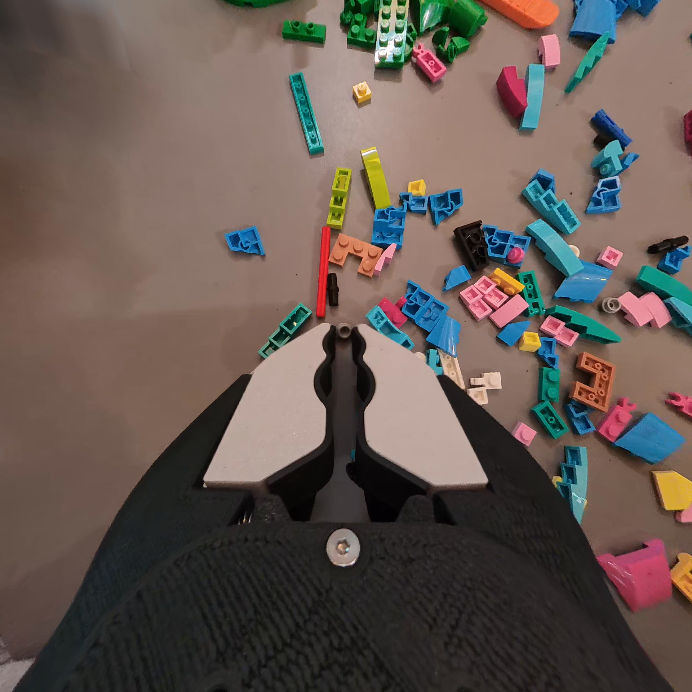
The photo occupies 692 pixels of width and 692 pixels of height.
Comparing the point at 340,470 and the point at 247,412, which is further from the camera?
the point at 340,470

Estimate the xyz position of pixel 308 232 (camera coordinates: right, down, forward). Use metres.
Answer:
(-0.020, -0.060, 0.154)

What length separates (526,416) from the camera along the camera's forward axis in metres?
0.141

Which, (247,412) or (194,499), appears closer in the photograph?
(194,499)

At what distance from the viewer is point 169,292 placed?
0.152 m

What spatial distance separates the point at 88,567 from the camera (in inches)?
5.38

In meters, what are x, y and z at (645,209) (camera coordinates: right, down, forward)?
(0.157, -0.072, 0.153)

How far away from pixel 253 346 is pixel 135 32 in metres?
0.200

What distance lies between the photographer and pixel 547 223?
0.154 meters

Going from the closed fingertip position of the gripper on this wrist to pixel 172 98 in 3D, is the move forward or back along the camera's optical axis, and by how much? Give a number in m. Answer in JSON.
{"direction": "forward", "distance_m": 0.020}

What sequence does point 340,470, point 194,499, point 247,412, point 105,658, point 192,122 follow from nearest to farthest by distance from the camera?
1. point 105,658
2. point 194,499
3. point 247,412
4. point 340,470
5. point 192,122

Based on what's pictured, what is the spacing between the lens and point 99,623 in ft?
0.146

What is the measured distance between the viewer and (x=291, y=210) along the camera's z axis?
0.512 ft

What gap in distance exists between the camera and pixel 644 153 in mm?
156

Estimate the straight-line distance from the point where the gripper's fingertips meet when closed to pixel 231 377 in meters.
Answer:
0.062

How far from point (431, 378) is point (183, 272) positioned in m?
0.137

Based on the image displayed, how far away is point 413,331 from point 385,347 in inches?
1.72

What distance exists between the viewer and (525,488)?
0.063m

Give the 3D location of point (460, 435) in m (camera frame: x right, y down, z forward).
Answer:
(0.029, 0.023, 0.075)

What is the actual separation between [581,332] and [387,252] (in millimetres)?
102

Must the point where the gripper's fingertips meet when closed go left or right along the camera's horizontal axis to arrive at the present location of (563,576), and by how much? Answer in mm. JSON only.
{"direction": "right", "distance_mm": 38}

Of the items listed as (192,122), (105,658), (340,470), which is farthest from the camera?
(192,122)

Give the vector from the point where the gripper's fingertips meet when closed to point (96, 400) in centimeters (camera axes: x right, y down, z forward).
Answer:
(-12.5, 3.6, 0.1)

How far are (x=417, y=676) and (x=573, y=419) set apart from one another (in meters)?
0.141

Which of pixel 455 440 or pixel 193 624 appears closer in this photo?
pixel 193 624

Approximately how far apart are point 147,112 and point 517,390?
0.250m

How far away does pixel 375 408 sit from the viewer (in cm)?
8.3
